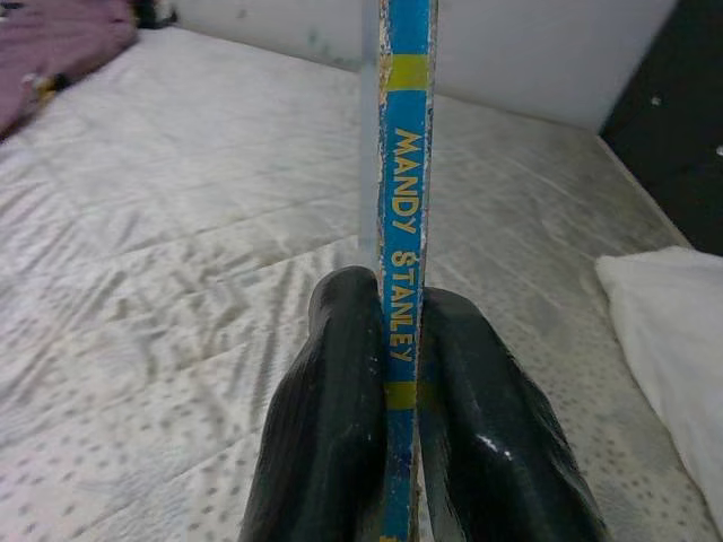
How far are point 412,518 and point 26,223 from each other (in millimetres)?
649

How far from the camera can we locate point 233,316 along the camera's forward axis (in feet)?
1.74

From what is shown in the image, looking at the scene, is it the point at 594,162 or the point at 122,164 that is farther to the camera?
the point at 594,162

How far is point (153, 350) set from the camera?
0.47 meters

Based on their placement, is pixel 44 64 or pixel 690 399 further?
pixel 44 64

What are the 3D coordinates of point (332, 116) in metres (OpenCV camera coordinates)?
(-0.073, -0.329, 0.986)

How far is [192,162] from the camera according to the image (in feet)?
2.44

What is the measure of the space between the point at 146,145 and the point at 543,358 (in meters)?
0.69

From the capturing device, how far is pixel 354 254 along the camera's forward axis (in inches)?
26.28

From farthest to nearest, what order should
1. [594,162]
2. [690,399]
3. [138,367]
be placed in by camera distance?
[594,162]
[690,399]
[138,367]

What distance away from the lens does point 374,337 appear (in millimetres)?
75

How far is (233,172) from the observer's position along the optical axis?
29.63 inches

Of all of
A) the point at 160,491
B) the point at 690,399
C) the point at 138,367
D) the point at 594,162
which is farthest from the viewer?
the point at 594,162

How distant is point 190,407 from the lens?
0.44 m

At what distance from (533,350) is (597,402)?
96mm

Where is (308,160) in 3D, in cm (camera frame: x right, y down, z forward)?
(-10.4, -19.8, 83.2)

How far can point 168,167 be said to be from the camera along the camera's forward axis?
0.72 metres

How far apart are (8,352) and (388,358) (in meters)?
0.50

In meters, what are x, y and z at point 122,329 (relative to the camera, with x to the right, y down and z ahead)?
(-0.258, 0.062, 0.484)

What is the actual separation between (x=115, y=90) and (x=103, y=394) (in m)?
0.66

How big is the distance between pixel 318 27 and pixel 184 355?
1004mm

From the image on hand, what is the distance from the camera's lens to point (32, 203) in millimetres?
593
